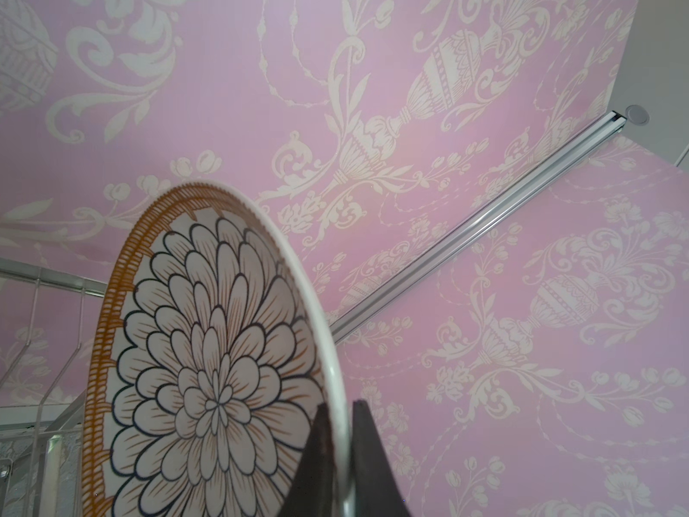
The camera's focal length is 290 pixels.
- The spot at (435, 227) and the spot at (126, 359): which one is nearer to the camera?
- I'd say the spot at (126, 359).
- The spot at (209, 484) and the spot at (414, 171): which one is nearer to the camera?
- I'd say the spot at (209, 484).
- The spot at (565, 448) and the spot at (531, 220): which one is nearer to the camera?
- I'd say the spot at (565, 448).
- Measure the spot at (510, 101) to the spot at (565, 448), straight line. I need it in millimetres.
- roughly 490 mm
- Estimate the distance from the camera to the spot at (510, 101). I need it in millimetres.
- Estimated at 406 mm.
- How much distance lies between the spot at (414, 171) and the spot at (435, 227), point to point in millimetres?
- Looks like 173 mm.
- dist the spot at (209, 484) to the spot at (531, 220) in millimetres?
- Straight line: 626 mm.
